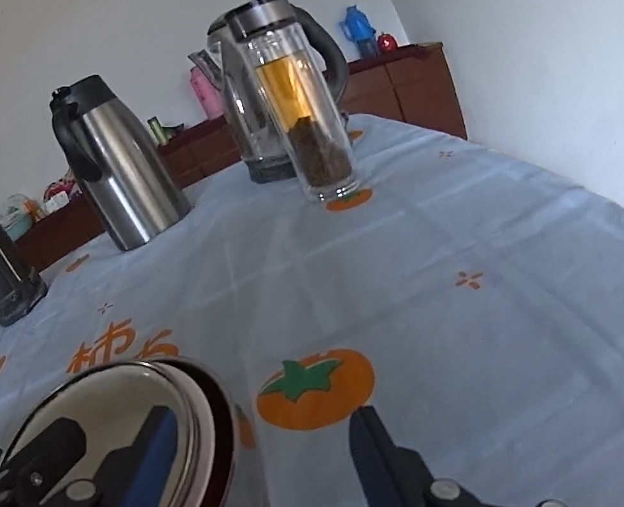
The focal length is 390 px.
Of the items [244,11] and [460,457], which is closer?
[460,457]

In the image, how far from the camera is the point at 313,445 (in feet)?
0.543

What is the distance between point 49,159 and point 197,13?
1391 millimetres

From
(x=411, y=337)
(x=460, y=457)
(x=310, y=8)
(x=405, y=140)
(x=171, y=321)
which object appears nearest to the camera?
(x=460, y=457)

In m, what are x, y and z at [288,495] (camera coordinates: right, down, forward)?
(-0.008, 0.104, 0.145)

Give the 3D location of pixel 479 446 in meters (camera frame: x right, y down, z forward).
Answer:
(0.072, 0.076, 0.138)

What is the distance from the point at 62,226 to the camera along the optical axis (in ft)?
6.639

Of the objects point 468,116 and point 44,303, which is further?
point 468,116

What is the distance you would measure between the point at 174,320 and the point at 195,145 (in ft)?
6.437

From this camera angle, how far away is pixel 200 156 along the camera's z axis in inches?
82.82

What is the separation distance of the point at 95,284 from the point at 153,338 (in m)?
0.235

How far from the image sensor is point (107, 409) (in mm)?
142

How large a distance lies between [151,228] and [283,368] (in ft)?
1.233

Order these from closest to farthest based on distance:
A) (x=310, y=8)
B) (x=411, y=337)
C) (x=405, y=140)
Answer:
(x=411, y=337) < (x=405, y=140) < (x=310, y=8)

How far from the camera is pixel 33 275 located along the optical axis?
20.69 inches

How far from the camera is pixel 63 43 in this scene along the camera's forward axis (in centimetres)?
190.3

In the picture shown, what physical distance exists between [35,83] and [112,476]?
285.2 centimetres

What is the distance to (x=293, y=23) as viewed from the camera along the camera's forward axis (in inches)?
12.99

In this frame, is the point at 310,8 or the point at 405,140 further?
the point at 310,8

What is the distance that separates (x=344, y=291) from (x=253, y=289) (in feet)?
0.258

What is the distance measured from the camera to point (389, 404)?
172 mm

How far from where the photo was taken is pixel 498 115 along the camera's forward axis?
1911 millimetres

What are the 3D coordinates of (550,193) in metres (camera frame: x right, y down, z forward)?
(0.198, -0.057, 0.278)
